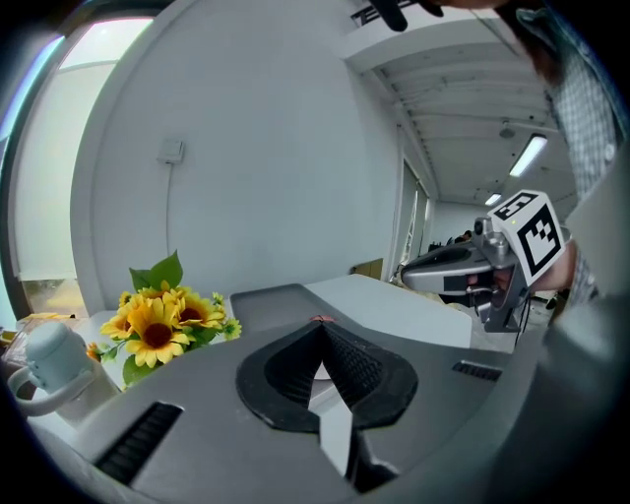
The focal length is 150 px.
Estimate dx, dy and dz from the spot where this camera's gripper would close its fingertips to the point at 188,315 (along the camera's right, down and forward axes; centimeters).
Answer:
(-18.6, 3.5, 4.8)

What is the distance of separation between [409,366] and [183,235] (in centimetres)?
61.6

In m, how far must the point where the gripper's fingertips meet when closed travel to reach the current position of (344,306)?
0.407

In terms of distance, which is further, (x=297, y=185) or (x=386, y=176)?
(x=386, y=176)

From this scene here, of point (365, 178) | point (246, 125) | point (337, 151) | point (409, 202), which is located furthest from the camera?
point (409, 202)

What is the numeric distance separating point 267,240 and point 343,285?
392mm

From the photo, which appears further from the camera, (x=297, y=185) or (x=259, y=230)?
(x=297, y=185)

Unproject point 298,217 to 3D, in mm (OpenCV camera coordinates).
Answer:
(-90, -170, 707)

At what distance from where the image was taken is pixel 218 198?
45.6cm

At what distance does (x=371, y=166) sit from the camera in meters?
1.058

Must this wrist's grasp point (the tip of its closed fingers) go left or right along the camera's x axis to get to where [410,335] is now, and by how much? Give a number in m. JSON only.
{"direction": "right", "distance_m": 0.250}

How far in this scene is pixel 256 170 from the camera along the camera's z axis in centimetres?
52.4

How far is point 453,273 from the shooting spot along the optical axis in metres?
0.125

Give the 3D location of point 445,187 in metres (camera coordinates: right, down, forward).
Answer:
(3.463, -1.742, 3.083)

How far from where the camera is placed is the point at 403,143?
1416mm

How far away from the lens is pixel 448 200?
3517 mm

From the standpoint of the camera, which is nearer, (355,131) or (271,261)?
(271,261)

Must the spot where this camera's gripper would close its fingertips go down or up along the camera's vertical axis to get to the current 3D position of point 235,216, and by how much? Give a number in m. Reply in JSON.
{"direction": "up", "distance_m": 0.189}

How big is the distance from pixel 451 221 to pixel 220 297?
5.466 m

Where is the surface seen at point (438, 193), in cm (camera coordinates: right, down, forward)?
(366.2, -176.8, 357.6)

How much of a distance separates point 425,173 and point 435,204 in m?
1.997

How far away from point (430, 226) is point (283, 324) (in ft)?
16.842

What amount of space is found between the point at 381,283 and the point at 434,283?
2.032 feet

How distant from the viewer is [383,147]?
1.151 m

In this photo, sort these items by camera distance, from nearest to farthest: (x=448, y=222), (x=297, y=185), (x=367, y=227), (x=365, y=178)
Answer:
(x=297, y=185) < (x=365, y=178) < (x=367, y=227) < (x=448, y=222)

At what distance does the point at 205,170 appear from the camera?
402 mm

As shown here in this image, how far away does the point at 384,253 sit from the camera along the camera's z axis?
153.0 centimetres
